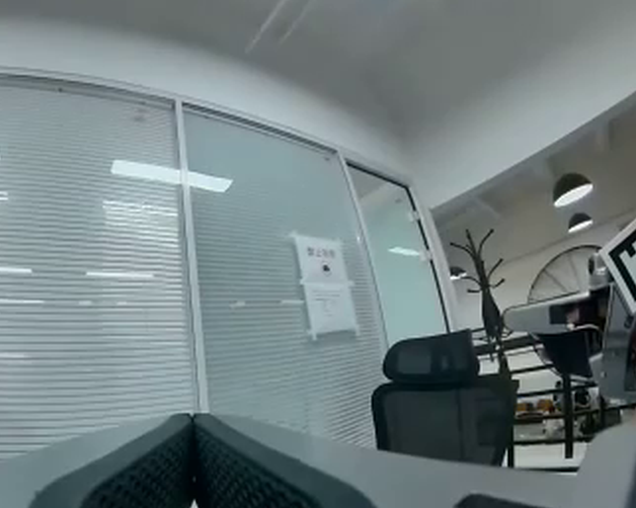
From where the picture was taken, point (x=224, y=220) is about 1.15 metres away.
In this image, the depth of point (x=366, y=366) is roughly 1.47 metres.
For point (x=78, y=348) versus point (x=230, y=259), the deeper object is point (x=230, y=259).
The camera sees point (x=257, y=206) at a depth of 1.32 metres.
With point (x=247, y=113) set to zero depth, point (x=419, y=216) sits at 1.10 metres.
